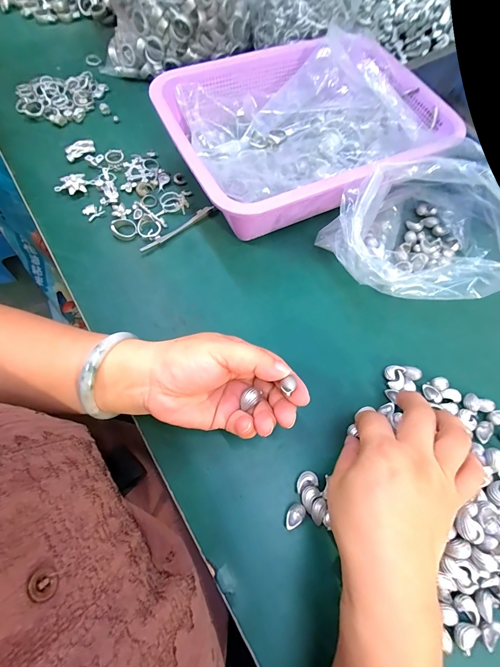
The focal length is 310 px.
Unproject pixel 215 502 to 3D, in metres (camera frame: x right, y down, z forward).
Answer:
(-0.028, 0.139, 0.257)

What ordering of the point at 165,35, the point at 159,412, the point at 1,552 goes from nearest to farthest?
the point at 1,552, the point at 159,412, the point at 165,35

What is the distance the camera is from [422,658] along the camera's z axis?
164 millimetres

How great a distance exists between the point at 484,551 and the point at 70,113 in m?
0.648

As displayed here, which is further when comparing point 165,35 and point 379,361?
point 165,35

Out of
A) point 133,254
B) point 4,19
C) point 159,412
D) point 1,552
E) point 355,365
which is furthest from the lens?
point 4,19

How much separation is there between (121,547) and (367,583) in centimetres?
13.8

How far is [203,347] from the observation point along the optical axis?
0.216m

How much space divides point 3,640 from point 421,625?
196 mm

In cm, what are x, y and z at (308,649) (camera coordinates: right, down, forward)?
(4.1, 22.2, 21.9)

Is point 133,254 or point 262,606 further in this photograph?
point 133,254

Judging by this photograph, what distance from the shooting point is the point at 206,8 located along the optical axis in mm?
393

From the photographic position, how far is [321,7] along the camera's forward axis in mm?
424

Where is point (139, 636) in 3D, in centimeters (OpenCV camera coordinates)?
(-5.0, 13.6, 14.0)

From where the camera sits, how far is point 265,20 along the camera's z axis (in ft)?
1.416

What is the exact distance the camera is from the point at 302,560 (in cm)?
24.2

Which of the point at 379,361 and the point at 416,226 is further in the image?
the point at 416,226

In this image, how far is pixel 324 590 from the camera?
232mm

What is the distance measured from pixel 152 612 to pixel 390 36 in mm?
794

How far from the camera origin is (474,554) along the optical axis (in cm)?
22.6

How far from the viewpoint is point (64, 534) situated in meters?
0.155

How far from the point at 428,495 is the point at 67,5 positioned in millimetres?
821

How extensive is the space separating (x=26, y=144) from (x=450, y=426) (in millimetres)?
560
